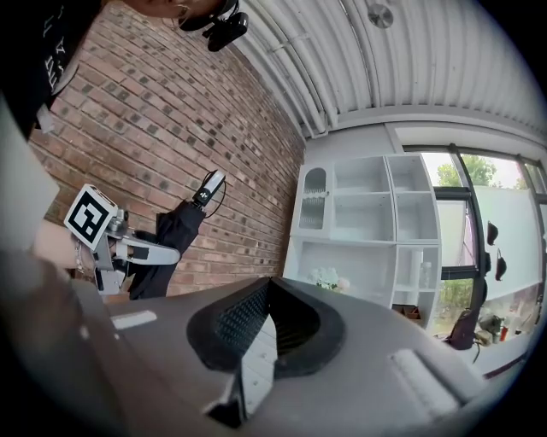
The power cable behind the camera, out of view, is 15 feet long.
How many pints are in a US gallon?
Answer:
There are 8 US pints in a US gallon.
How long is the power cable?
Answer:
The power cable is 15 feet long.
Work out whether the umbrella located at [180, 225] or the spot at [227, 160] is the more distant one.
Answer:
It's the spot at [227, 160].
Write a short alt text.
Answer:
A fisheye view from a gripper shows a brick surface, white shelves and tall windows.
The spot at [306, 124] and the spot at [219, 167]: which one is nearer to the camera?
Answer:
The spot at [219, 167], by the look of it.
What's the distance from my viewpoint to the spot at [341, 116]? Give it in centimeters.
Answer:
125.7 cm, roughly.
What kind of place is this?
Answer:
A room with large windows
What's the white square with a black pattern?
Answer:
A printed visual marker
